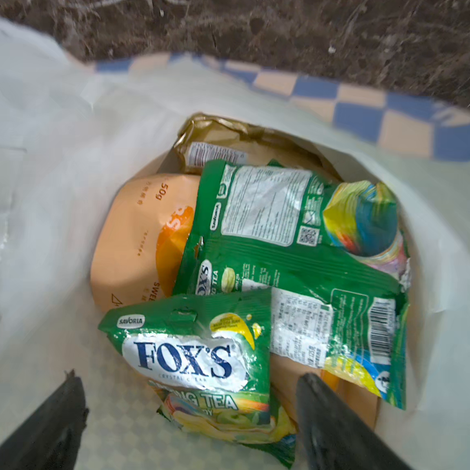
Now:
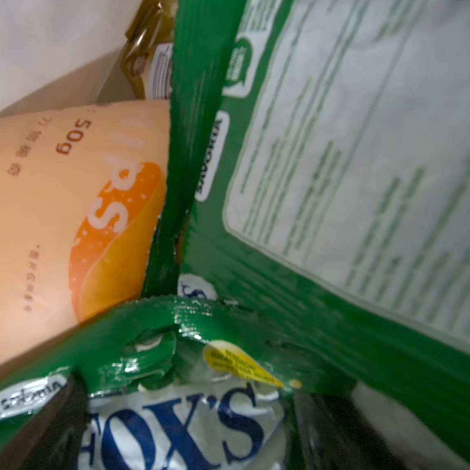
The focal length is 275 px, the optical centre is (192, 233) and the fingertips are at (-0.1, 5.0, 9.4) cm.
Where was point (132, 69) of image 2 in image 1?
[179, 151]
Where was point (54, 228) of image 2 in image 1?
[153, 226]
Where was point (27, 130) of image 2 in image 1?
[143, 186]
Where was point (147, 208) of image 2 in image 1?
[187, 221]
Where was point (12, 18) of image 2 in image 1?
[144, 138]
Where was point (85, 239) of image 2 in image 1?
[164, 230]
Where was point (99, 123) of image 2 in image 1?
[170, 187]
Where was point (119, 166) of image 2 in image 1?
[178, 206]
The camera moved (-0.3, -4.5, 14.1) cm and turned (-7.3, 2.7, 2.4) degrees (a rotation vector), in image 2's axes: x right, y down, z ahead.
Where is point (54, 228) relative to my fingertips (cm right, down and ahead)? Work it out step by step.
In image 1: (153, 226)
Lens distortion: small
Without the rotation = (153, 226) rotated by (7.3, -2.7, -2.4) degrees = (138, 192)
Shift in x = 138 - 54 = 84 px
Pixels from centre = 138 - 192 = -54 px
Depth = (focal length * move right - pixels from centre * move ahead) / shift = (275 * (-0.3) - (-54) * 14.1) / 84 = (-82.5 - (-761.4)) / 84 = 678.9 / 84 = 8.1 cm
Right of the camera = (x - centre x) * depth / focal length = (54 - 192) * 8.1 / 275 = -4.1 cm
Down from the camera = (y - centre y) * depth / focal length = (228 - 233) * 8.1 / 275 = -0.1 cm
Offset = (right, down, depth) - fingertips = (-4.1, -0.1, 8.1) - (-0.1, 5.0, 9.4) = (-4.0, -5.1, -1.3) cm
Between the fingers? no
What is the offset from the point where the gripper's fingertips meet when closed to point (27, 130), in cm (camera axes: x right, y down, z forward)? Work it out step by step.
In image 1: (143, 186)
Lens distortion: small
Without the rotation = (143, 186) rotated by (7.3, -2.7, -2.4) degrees = (125, 151)
Shift in x = 125 - 27 = 98 px
Pixels from centre = 125 - 192 = -67 px
Depth = (focal length * move right - pixels from centre * move ahead) / shift = (275 * (-0.3) - (-67) * 14.1) / 98 = (-82.5 - (-944.7)) / 98 = 862.2 / 98 = 8.8 cm
Right of the camera ~ -5.3 cm
Down from the camera ~ -3.1 cm
Offset = (right, down, depth) - fingertips = (-5.3, -3.1, 8.8) - (-0.1, 5.0, 9.4) = (-5.2, -8.1, -0.6) cm
Between the fingers? no
